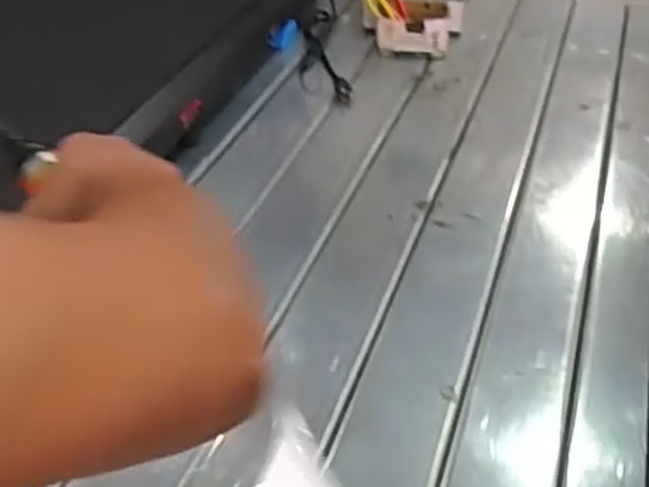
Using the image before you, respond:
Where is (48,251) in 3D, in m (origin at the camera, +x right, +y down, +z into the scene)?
(-0.082, 0.002, 0.259)

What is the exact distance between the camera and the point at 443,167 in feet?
3.644

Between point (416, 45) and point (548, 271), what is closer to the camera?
point (548, 271)

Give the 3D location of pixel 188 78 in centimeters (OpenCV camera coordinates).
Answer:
(-18.7, -23.0, 116.0)

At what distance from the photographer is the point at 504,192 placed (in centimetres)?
105.4

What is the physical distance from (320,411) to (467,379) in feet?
0.484

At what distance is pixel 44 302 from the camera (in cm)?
25.4

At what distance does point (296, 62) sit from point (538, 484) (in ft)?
2.883

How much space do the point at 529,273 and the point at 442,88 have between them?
46.4 cm

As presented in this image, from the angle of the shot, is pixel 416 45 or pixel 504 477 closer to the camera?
pixel 504 477

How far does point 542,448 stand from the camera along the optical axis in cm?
74.7

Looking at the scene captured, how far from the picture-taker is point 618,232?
99.3cm

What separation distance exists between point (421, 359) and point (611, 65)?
763mm

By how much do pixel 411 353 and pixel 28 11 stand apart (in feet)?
3.218

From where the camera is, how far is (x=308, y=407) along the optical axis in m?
0.783

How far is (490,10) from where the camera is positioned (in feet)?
4.973

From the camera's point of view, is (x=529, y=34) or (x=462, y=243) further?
(x=529, y=34)

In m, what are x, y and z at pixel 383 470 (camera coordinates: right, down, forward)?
(0.053, 0.197, 0.733)

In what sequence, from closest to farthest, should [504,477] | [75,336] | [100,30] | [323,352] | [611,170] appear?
[75,336] < [504,477] < [323,352] < [611,170] < [100,30]

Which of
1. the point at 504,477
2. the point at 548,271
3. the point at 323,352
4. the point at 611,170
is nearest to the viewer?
the point at 504,477

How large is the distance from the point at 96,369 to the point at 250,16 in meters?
1.077

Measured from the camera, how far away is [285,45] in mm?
1438

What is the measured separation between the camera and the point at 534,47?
4.564 ft
